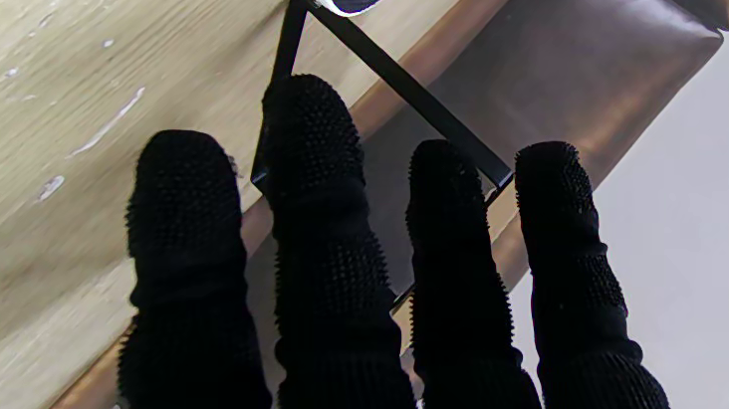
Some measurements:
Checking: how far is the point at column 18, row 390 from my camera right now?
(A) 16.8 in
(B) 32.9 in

A

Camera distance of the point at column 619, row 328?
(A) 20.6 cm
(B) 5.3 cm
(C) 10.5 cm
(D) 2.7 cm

C

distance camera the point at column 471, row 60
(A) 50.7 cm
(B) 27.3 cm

A

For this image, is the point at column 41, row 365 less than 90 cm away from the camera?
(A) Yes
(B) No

A

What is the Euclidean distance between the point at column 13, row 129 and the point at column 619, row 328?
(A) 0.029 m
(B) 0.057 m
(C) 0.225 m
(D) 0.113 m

C

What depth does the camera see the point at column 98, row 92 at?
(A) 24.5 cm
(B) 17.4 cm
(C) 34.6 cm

A

